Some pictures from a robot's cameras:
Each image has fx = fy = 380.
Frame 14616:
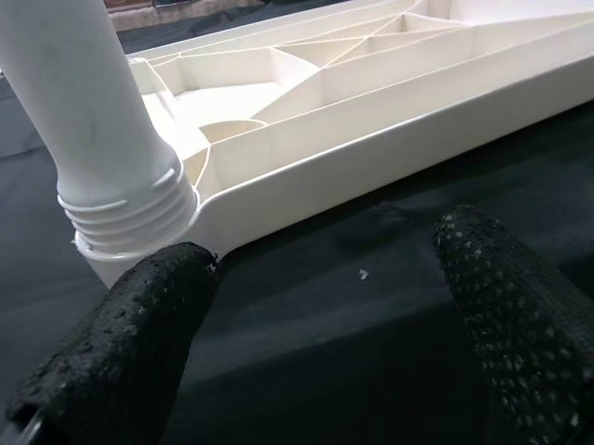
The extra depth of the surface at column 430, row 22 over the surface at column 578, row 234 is 18.7 centimeters.
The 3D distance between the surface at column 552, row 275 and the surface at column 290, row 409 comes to 9.8 centimeters.
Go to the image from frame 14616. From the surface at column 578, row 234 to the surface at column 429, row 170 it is 7.3 centimeters.
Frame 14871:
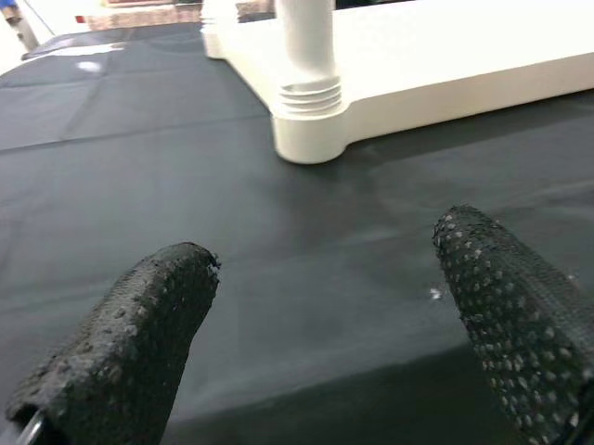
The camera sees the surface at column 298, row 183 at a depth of 24.2 centimeters.
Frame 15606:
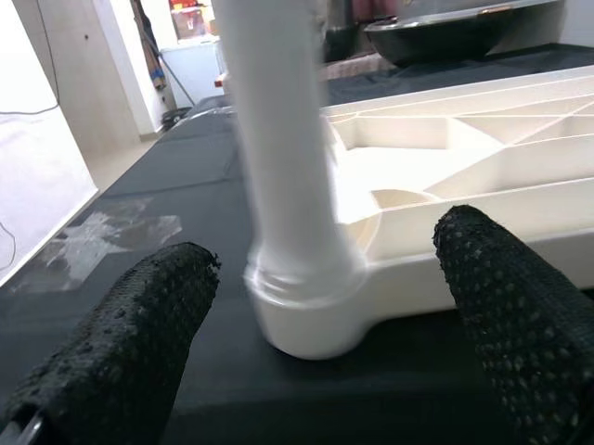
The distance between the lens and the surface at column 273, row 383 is 16.6 centimeters.
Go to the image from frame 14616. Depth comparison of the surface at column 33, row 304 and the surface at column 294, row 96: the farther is the surface at column 294, row 96.
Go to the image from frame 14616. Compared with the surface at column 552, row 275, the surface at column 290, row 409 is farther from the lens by 6.4 centimeters.
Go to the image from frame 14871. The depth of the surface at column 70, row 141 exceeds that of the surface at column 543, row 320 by 26.6 centimeters.
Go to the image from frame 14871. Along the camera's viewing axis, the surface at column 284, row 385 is 13.4 centimeters out.
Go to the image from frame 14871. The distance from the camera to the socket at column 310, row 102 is 24.2 centimeters.
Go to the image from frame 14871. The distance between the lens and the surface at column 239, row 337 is 15.1 centimeters.
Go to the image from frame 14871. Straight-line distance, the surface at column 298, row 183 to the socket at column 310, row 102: 5.3 centimeters.
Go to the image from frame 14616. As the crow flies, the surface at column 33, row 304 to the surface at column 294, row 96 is 17.9 centimeters.
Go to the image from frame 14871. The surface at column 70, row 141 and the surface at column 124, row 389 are 33.3 centimeters apart.
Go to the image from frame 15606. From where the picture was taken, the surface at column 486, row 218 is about 8.9 centimeters away.
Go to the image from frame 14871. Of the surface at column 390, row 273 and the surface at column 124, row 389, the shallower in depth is the surface at column 124, row 389.
